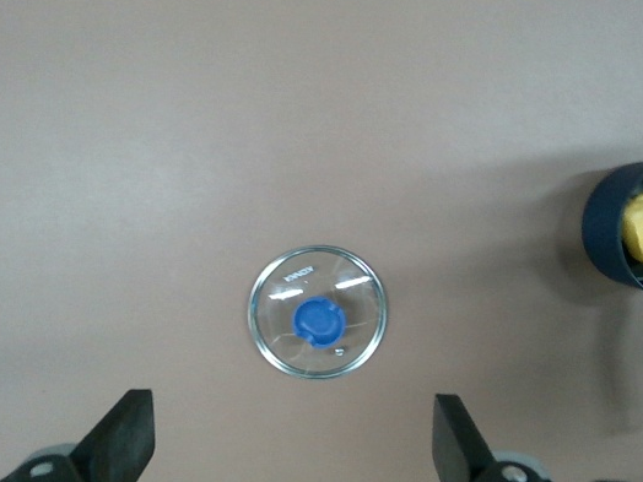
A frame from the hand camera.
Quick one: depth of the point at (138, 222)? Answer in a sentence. Along the camera's viewing axis, the point at (138, 222) is 23.3 in out.
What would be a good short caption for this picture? Glass lid between gripper fingers
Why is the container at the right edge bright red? It isn't red; the container at the right edge is dark blue.
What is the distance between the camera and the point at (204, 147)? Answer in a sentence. In camera coordinates, the point at (204, 147) has a depth of 23.1 in.
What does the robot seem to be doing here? Possibly reaching for a lid
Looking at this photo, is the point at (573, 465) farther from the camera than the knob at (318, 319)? yes
